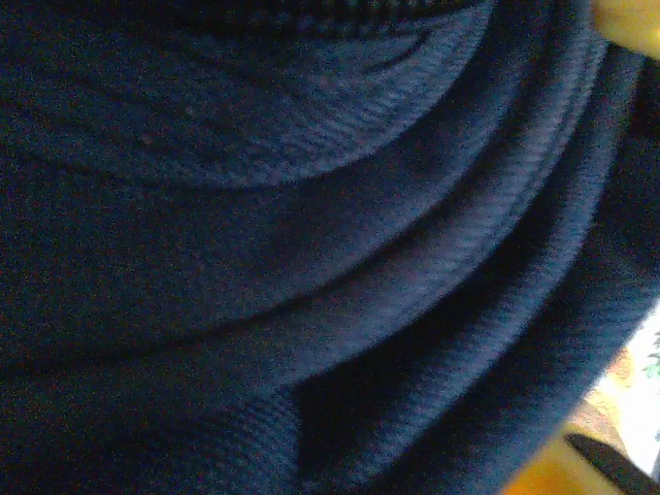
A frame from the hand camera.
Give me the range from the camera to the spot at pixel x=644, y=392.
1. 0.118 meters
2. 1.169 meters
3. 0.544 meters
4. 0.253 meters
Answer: 4
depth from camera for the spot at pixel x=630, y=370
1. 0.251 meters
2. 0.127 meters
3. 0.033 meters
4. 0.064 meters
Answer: 1
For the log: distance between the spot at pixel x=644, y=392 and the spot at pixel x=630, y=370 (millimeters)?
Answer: 18 millimeters
